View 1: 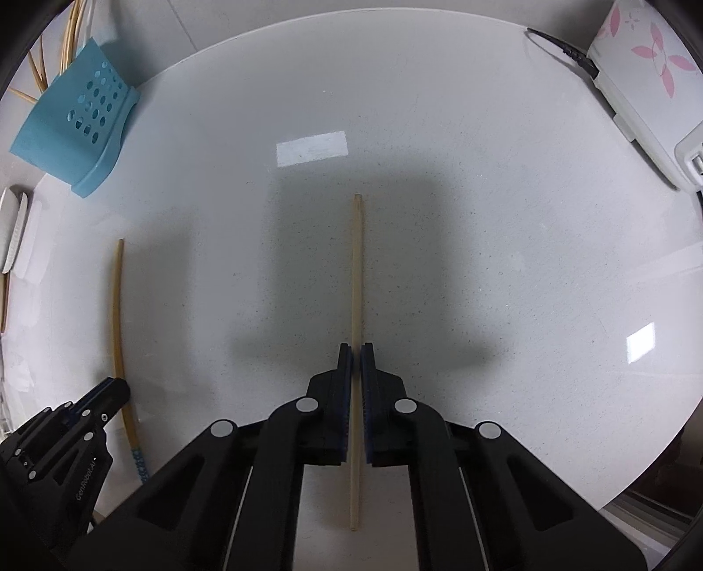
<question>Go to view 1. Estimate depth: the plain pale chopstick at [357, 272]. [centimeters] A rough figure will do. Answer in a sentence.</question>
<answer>Its depth is about 14 cm.</answer>
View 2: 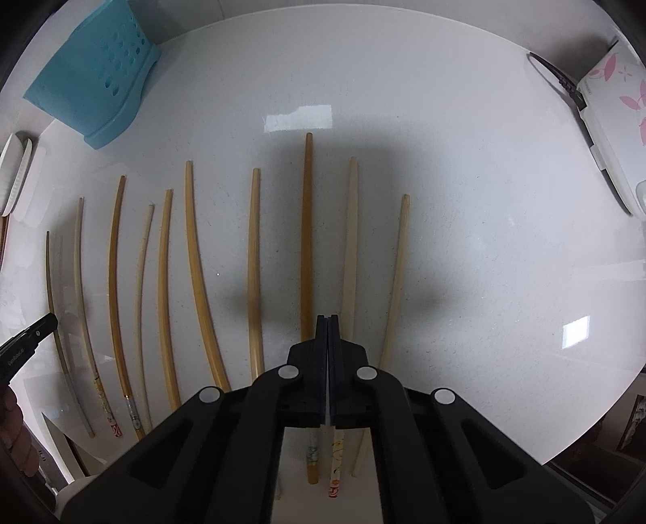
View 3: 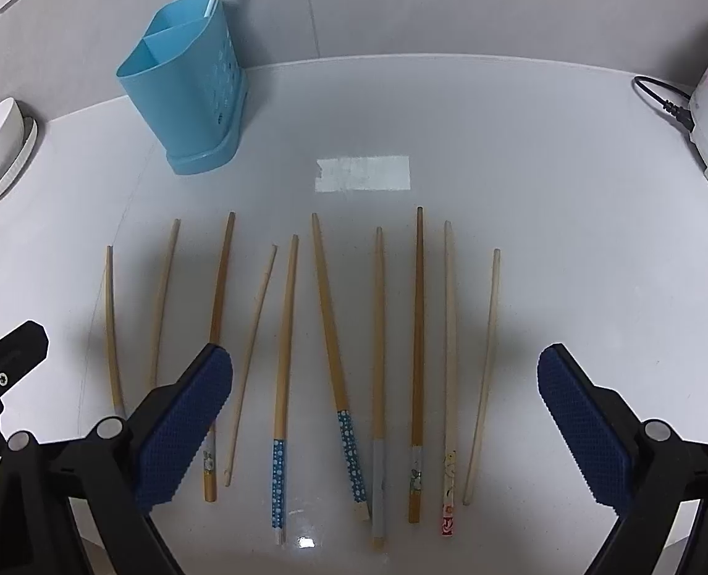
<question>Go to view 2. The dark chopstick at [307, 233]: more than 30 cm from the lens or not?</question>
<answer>No.</answer>
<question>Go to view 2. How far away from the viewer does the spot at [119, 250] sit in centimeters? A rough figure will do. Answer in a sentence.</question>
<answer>It's roughly 15 cm from the lens.</answer>
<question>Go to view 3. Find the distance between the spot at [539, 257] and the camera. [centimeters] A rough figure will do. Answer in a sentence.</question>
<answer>It's about 28 cm away.</answer>
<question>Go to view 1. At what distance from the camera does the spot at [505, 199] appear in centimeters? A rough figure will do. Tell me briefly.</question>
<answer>Approximately 14 cm.</answer>
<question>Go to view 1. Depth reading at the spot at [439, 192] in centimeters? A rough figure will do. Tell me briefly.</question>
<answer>Roughly 14 cm.</answer>
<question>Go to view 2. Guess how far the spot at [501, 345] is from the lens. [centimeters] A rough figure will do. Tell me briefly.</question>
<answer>Looks like 13 cm.</answer>
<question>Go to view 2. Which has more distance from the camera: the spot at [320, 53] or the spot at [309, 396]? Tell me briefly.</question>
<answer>The spot at [320, 53], I'd say.</answer>
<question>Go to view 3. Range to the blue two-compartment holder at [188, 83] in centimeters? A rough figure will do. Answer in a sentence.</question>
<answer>Its depth is about 26 cm.</answer>
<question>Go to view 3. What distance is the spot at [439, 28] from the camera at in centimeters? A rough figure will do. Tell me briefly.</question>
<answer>36 cm.</answer>
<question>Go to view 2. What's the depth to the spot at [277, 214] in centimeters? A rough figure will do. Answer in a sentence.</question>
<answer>I'd estimate 15 cm.</answer>
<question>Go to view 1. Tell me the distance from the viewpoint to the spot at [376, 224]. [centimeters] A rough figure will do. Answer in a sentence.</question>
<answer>The depth is 14 cm.</answer>
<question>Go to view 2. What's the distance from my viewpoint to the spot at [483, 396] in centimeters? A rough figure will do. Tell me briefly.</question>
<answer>Estimated at 13 cm.</answer>
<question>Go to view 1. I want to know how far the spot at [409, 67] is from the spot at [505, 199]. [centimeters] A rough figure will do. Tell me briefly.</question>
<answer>Best guess: 14 cm.</answer>
